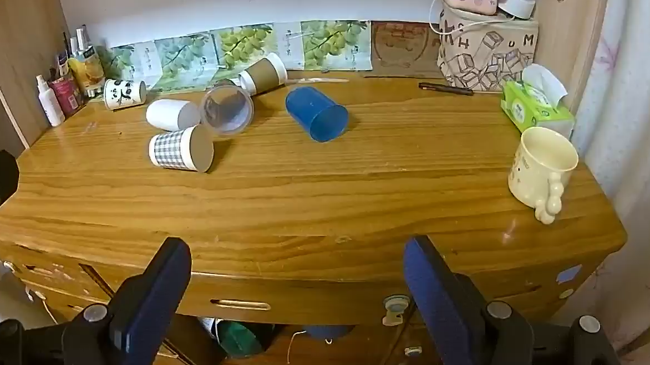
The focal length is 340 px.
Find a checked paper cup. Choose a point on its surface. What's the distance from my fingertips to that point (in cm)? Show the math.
Where the fingertips would meet: at (301, 244), depth ≈ 12.9 cm
Checked paper cup: at (182, 149), depth ≈ 46.3 cm
Ahead = object depth − fingertip depth = 46.3 − 12.9 = 33.4 cm
Right of the fingertips ≈ -16.5 cm
Down from the fingertips ≈ -3.8 cm
Straight-line distance = √(ahead² + right² + down²) = √(33.4² + (-16.5)² + (-3.8)²) = 37.4 cm
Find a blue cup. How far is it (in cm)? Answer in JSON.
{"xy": [316, 114], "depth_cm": 50.1}
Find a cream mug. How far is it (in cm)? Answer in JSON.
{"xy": [539, 173], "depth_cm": 34.8}
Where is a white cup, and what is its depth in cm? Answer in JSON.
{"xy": [171, 114], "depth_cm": 55.5}
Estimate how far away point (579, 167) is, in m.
0.431
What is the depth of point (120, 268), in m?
0.388
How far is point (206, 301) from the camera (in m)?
0.427
